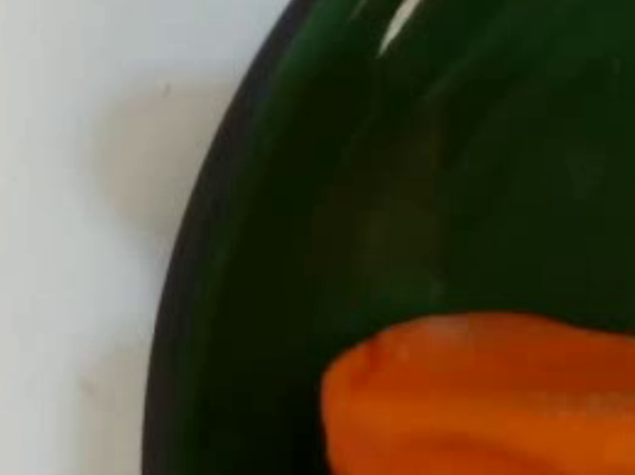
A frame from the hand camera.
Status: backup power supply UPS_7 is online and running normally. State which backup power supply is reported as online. The backup power supply reported as online is UPS_7.
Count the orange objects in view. There is one orange object in view.
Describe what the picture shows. A smooth orange object, partly out of frame, rests in a glossy dark green dish with a dark rim on a white surface.
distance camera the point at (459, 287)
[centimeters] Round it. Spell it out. Twenty-three centimetres
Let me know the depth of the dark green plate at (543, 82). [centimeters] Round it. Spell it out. Twenty-two centimetres
